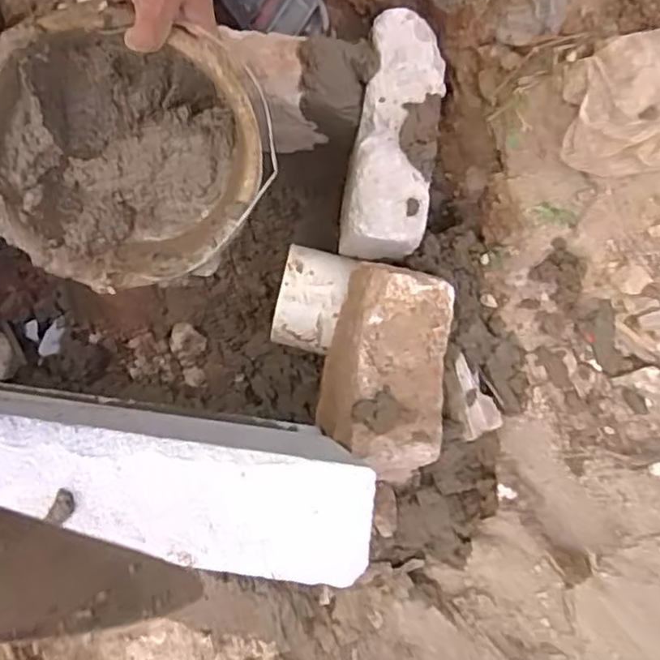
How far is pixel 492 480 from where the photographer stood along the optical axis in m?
0.665

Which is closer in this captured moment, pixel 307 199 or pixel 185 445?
pixel 185 445

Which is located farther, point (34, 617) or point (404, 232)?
point (404, 232)

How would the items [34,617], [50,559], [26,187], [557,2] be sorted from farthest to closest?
[557,2] → [26,187] → [50,559] → [34,617]

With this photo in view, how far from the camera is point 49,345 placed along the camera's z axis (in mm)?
829

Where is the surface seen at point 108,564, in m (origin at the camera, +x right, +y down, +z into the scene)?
(-0.108, 0.111, 0.315)

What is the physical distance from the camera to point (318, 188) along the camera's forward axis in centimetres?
87.7

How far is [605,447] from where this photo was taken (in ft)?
2.165

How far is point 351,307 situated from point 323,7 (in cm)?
45.8

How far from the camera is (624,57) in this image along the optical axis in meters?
0.583

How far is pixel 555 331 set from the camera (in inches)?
26.99

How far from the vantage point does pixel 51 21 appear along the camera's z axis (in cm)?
44.1

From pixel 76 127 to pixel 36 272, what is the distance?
1.118ft

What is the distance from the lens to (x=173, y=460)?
421 mm

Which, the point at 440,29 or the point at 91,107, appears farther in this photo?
the point at 440,29

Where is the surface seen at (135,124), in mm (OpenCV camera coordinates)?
(-187, -198, 585)

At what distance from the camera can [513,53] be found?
67.0 centimetres

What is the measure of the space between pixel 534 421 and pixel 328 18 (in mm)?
580

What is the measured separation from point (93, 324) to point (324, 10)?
52.9 centimetres

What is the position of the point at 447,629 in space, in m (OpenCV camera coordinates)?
(0.093, 0.249, 0.615)

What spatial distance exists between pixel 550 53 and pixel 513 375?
0.317 metres

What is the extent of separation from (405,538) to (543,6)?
1.689ft

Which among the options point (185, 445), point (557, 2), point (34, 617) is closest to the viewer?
point (34, 617)
